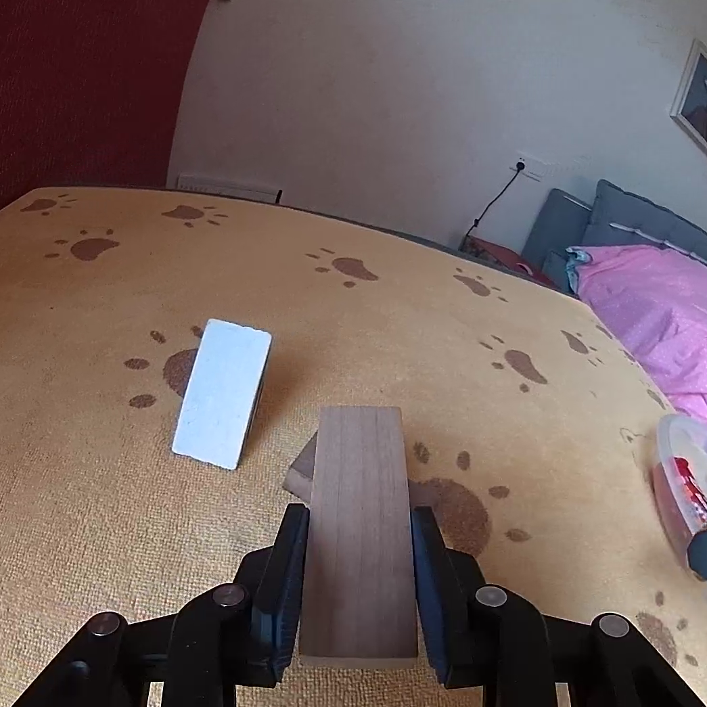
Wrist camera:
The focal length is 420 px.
From end to end, how long is the white rectangular block at (229, 362) in mm? Leave out the unit.
58
Which has more distance from the camera: the pale wooden block at (357, 616) or the white rectangular block at (229, 362)?
white rectangular block
How far is the white rectangular block at (229, 362) to the pale wooden block at (357, 616) in mm? Leave out the unit.
112
